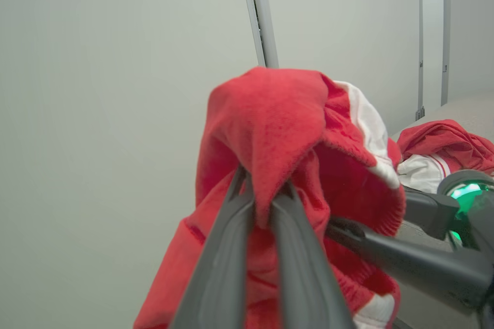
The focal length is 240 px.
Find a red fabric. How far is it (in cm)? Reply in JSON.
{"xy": [438, 138], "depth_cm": 45.3}
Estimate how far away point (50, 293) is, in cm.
49.8
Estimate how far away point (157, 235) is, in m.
0.628
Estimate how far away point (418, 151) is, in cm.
49.9
